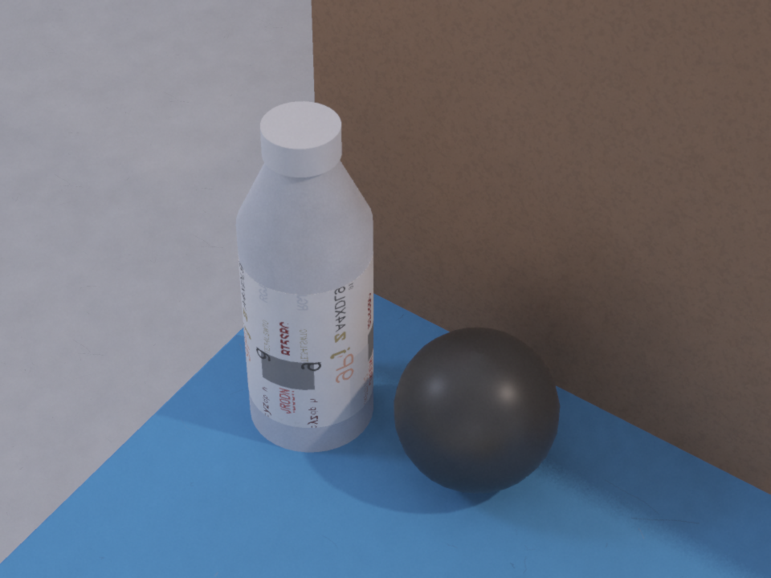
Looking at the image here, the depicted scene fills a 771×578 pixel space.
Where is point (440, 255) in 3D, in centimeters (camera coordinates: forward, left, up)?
(68.7, -2.4, 1.5)

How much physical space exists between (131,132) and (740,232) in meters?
1.645

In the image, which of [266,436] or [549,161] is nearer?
[549,161]

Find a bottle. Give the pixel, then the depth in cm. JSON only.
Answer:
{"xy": [307, 285], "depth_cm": 59.4}

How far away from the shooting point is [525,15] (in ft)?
1.907

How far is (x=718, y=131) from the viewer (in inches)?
21.86

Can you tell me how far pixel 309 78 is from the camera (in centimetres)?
223.5

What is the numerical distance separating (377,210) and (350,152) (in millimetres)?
29

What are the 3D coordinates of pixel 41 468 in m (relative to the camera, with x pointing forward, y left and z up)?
(1.681, 0.370, -0.193)

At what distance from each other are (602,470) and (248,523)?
0.486 ft

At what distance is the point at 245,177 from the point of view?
2.063m

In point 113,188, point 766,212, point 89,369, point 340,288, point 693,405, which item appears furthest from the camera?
point 113,188

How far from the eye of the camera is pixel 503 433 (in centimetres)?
59.8

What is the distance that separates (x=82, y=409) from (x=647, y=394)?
3.890ft

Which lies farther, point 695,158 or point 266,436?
point 266,436

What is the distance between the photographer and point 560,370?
26.73 inches

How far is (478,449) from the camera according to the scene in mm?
598

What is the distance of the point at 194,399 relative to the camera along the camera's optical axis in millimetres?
680
